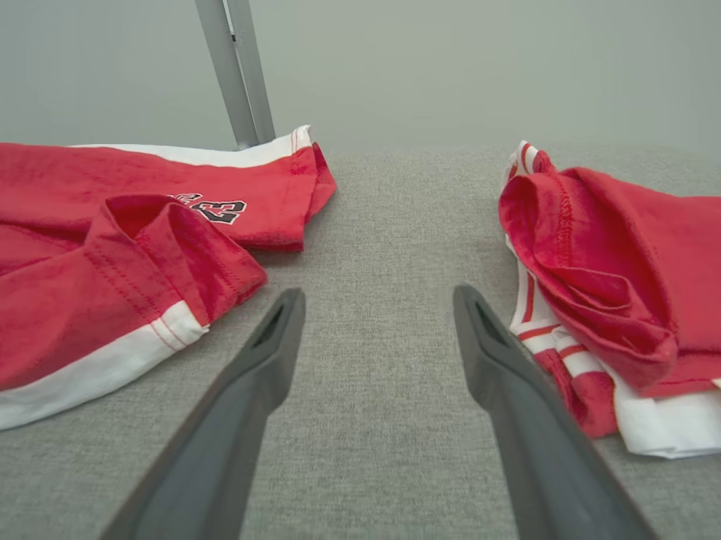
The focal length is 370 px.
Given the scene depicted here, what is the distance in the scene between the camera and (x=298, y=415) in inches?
6.03

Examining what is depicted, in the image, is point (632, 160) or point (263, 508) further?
point (632, 160)

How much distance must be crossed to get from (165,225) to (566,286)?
0.184 m

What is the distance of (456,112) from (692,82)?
39.3 centimetres

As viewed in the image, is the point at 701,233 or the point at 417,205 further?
the point at 417,205

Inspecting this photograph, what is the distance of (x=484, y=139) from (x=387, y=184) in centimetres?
44.5

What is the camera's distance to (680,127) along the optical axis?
632 millimetres

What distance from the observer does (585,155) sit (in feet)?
1.081

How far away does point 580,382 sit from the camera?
142 millimetres

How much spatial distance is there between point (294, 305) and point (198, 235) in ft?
0.347

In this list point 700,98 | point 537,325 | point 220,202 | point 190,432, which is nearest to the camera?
point 190,432

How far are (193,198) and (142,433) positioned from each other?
5.59 inches

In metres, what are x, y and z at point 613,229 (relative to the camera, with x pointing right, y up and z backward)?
(0.116, 0.019, -0.166)

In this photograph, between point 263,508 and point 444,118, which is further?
point 444,118

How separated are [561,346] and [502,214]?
0.245 feet

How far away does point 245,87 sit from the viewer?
0.607 m

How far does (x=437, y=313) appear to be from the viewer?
18.8cm

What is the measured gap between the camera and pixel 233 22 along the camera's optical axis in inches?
21.14

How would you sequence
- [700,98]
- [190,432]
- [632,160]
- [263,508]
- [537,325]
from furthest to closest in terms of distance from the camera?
[700,98], [632,160], [537,325], [263,508], [190,432]

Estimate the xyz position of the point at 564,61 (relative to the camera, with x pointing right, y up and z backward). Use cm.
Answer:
(32.1, 32.9, -56.7)

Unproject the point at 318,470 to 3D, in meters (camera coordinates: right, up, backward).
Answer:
(-0.016, -0.075, -0.138)

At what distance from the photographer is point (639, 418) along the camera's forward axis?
0.130 m

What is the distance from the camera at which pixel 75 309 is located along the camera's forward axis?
0.151 m
